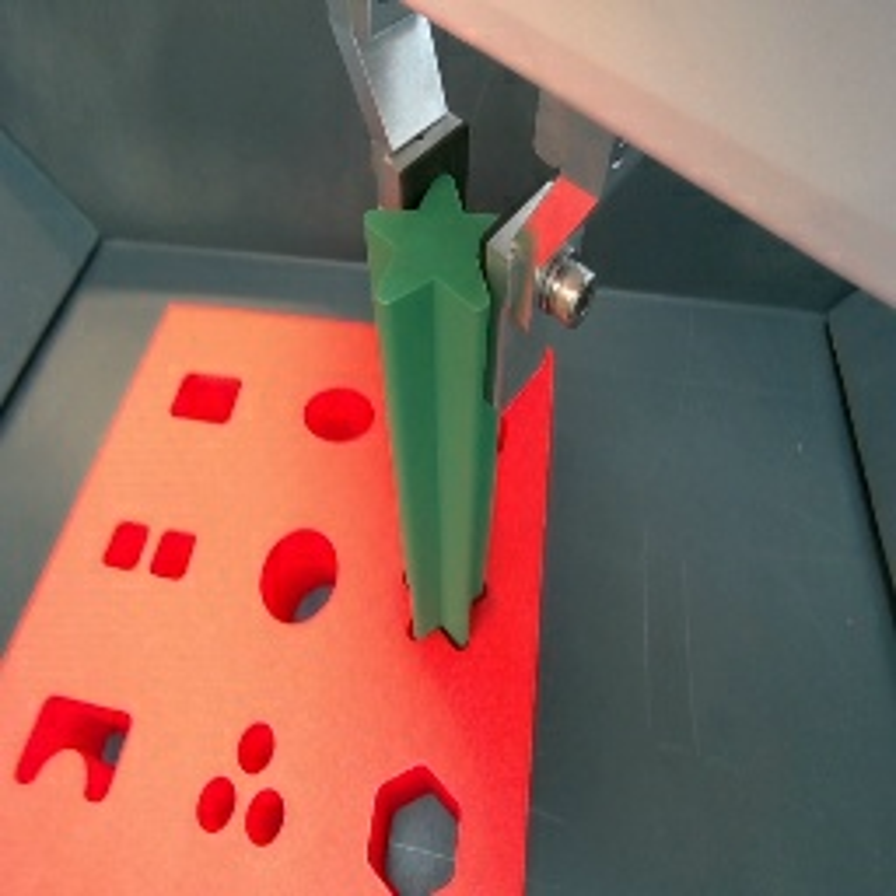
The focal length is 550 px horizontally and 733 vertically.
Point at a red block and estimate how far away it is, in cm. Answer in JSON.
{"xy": [267, 701], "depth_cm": 22.4}
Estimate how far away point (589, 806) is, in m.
0.246
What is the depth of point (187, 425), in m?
0.287
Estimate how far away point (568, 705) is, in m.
0.266
